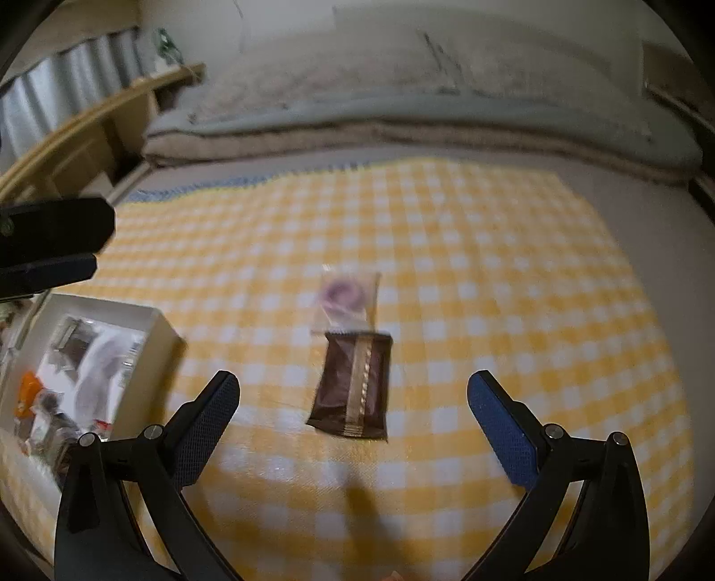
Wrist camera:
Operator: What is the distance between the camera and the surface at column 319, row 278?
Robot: around 27.7 cm
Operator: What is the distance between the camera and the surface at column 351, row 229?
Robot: around 31.8 cm
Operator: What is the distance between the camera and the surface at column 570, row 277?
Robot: around 23.3 cm
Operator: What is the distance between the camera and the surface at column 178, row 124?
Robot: around 53.4 cm
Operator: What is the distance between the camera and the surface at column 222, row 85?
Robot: around 54.9 cm
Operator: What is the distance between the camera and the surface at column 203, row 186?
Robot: around 47.6 cm
